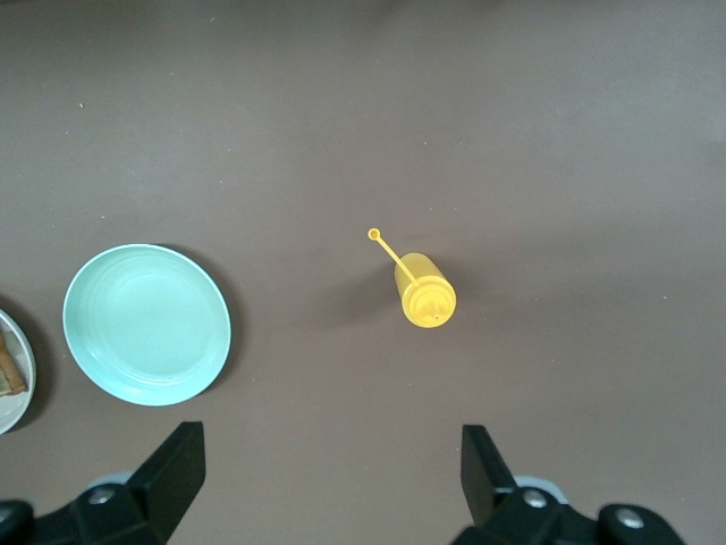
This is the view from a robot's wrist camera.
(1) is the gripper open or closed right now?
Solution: the gripper is open.
(2) Given 100 centimetres, is the spot at 363,287 nearer the camera than that? Reply YES or NO.
Solution: YES
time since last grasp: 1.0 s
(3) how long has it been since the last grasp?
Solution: it's been 1.0 s since the last grasp.
(4) Measure the straight-line distance from the yellow squeeze bottle at 427,294 to the spot at 315,89.
Solution: ~27.1 centimetres
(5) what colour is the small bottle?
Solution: the bottle is yellow.
(6) Is the yellow squeeze bottle at 427,294 further away from the camera than the spot at 264,140? Reply YES or NO.
Solution: NO
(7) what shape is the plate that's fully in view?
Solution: it's round.
(8) please estimate depth for the spot at 526,351
Solution: The spot at 526,351 sits about 53.9 centimetres away.
